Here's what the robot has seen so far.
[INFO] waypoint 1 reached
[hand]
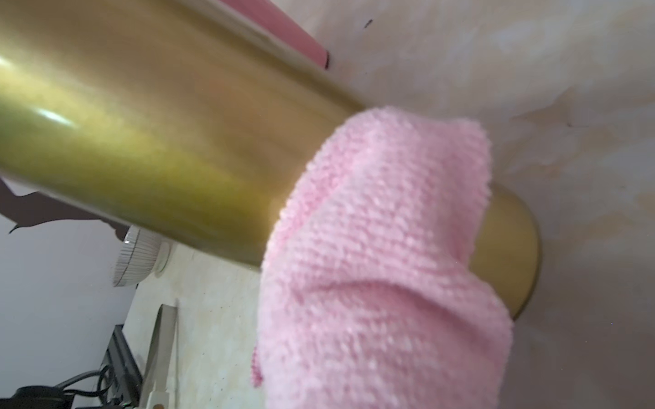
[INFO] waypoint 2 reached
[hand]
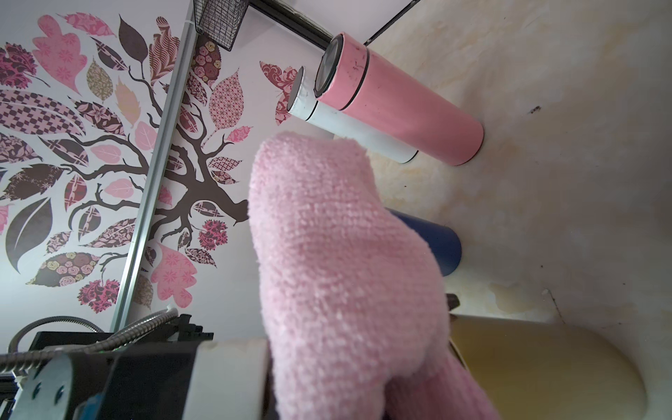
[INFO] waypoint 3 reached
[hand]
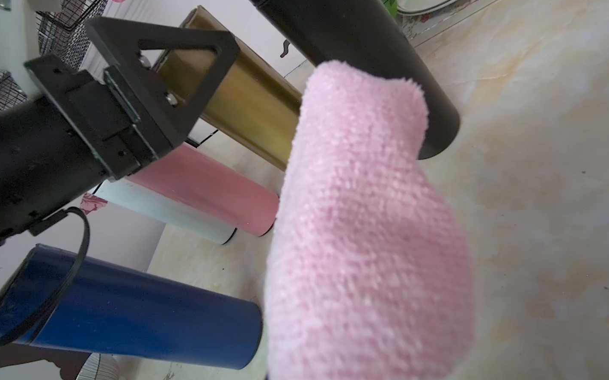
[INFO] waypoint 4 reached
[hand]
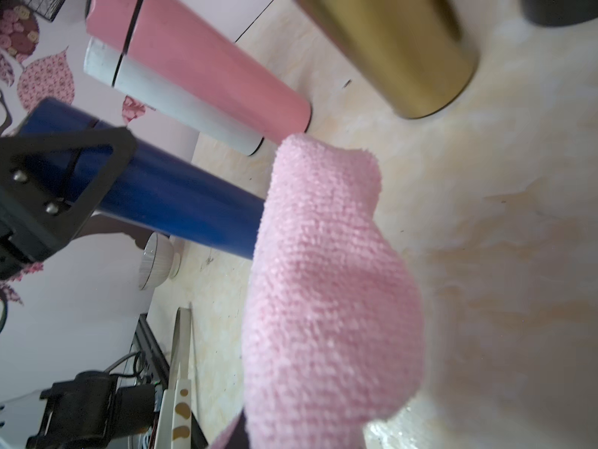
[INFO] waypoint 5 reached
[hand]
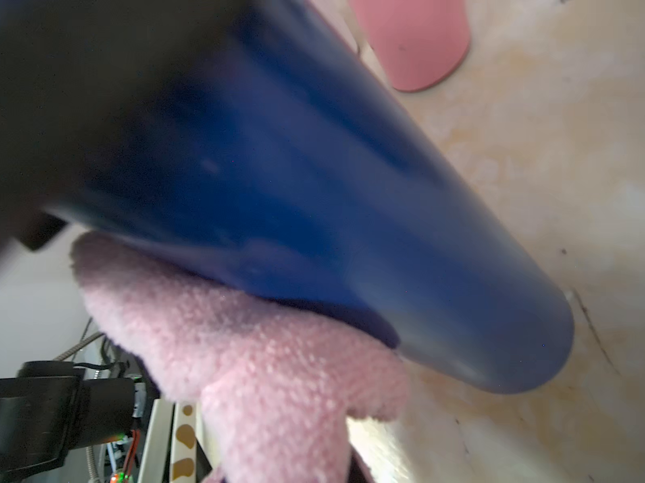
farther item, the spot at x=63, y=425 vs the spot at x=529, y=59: spot at x=63, y=425
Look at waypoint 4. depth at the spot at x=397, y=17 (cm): 13.7
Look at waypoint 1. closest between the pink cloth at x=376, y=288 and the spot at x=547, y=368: pink cloth at x=376, y=288
